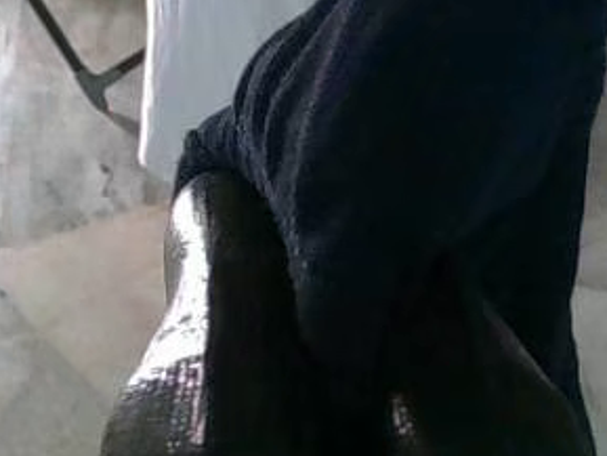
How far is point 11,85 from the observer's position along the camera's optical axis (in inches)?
49.67

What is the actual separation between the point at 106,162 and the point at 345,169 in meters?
1.09

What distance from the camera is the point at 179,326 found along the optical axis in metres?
0.07

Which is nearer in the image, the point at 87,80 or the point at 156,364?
the point at 156,364

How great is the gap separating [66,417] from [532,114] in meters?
0.91

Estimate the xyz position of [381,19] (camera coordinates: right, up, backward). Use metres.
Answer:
(0.006, 0.017, -0.068)

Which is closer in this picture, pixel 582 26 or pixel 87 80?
pixel 582 26

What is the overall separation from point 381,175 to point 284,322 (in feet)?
0.04

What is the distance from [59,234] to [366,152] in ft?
3.43

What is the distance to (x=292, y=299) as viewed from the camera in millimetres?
70

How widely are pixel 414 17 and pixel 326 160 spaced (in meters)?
0.01

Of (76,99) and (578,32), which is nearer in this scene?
(578,32)

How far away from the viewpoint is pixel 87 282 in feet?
3.30

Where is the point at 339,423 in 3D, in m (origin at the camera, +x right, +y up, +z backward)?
(0.003, -0.014, -0.064)

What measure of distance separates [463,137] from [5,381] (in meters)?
0.97

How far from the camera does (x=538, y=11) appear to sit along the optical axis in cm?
7.0

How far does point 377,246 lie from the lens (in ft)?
0.21

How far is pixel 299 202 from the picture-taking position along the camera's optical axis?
0.220 ft

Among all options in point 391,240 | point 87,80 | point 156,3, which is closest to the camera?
point 391,240

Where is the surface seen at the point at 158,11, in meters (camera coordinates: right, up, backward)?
(-0.142, 0.212, -0.804)

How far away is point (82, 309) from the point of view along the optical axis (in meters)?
0.98

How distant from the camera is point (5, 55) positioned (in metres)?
1.31

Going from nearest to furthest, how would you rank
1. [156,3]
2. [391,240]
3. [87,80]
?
[391,240] → [156,3] → [87,80]
